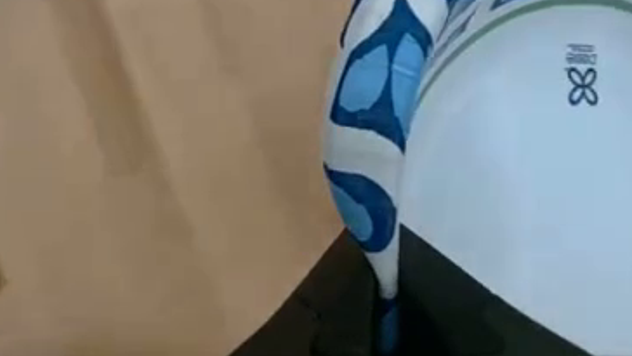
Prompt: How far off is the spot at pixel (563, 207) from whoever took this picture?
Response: 0.145 m

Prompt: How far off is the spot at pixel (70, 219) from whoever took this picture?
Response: 0.263 m

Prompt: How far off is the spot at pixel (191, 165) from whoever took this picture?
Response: 0.265 m

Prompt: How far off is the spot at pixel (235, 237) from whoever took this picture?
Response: 0.264 m

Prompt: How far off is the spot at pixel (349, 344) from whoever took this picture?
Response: 0.062 m

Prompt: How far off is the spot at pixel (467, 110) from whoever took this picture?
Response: 0.137 m

